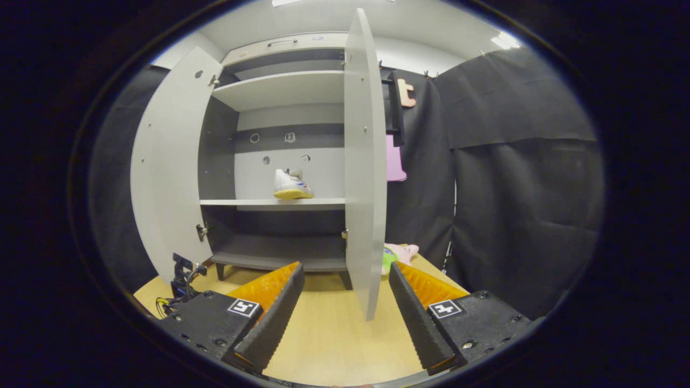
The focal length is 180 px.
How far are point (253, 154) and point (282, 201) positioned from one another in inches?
15.28

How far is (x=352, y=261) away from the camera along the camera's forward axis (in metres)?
0.354

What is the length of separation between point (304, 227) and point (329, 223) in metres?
0.111

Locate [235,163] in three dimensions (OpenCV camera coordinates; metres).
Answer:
(-0.492, -0.178, 0.636)

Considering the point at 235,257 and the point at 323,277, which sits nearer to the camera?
the point at 235,257

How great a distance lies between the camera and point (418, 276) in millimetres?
110

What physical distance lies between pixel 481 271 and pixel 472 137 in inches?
35.96

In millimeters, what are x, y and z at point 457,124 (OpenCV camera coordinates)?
(711, -536, 834)

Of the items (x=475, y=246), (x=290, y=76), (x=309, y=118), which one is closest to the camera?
(x=290, y=76)

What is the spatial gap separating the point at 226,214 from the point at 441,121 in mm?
1371

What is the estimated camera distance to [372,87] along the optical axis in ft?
0.557

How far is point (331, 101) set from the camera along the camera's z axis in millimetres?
624

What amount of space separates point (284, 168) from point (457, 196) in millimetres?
1043

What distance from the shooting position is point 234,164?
0.636 m

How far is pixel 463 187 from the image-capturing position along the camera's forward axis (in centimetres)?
90.9

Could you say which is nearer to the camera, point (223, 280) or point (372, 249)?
point (372, 249)

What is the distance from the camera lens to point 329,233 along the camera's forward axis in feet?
2.350

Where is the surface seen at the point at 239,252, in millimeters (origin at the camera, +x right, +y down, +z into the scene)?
(-365, 210, 481)

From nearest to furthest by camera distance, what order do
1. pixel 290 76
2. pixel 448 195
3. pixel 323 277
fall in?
pixel 290 76, pixel 323 277, pixel 448 195

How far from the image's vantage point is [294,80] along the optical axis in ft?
1.403

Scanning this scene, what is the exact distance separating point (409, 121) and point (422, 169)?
0.356m

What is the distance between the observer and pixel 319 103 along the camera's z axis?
0.640 m

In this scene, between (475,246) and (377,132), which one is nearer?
(377,132)
